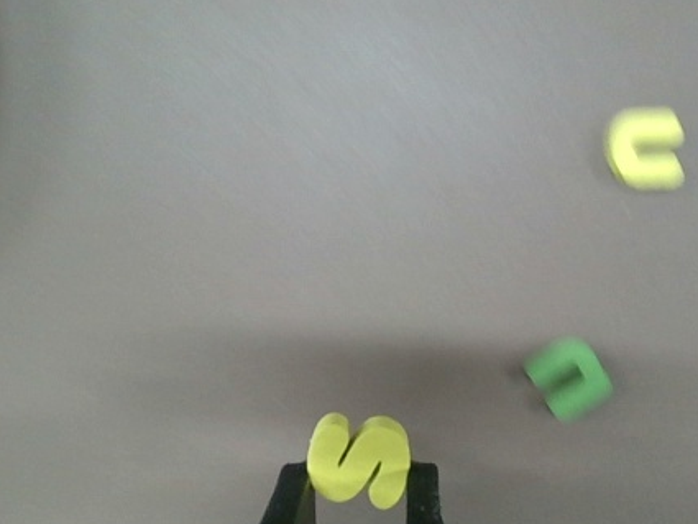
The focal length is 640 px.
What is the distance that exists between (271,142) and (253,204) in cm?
2.3

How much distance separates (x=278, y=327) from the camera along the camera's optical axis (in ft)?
0.776

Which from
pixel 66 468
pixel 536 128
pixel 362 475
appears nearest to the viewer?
pixel 362 475

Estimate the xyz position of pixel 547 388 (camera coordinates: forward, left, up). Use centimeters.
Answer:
(23.0, -7.4, -4.7)

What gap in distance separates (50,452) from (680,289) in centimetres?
24.2

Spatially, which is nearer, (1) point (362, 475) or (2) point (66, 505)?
(1) point (362, 475)

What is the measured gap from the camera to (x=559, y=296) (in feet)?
0.750

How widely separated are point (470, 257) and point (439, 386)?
0.049m

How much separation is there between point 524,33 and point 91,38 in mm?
155

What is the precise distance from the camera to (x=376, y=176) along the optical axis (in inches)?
9.06

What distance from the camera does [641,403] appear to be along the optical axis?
0.752 ft

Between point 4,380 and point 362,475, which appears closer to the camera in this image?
point 362,475

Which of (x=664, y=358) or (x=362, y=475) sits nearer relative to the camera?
(x=362, y=475)

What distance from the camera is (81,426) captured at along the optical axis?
0.801 feet

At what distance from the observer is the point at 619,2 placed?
0.720 ft

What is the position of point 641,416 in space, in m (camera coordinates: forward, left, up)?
(0.230, -0.109, -0.058)

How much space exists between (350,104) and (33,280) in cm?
13.2

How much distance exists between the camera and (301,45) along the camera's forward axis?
22.8 cm

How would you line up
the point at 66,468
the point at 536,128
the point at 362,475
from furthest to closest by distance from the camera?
the point at 66,468 → the point at 536,128 → the point at 362,475

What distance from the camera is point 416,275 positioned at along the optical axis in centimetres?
23.2

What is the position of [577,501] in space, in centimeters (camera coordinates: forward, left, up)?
(23.4, -8.6, -9.1)

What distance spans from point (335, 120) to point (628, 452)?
164 mm

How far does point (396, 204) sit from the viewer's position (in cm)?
23.0
